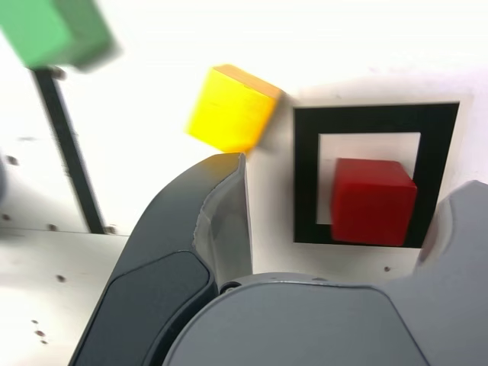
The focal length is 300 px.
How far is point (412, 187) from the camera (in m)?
0.16
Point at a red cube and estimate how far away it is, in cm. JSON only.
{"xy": [373, 201], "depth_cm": 16.7}
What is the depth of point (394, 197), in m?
0.16
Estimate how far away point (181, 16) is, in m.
0.18
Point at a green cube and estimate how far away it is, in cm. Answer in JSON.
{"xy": [57, 31], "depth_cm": 16.2}
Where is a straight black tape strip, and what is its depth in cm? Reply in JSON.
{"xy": [69, 152], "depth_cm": 24.3}
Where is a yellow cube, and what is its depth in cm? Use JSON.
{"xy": [232, 109], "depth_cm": 16.2}
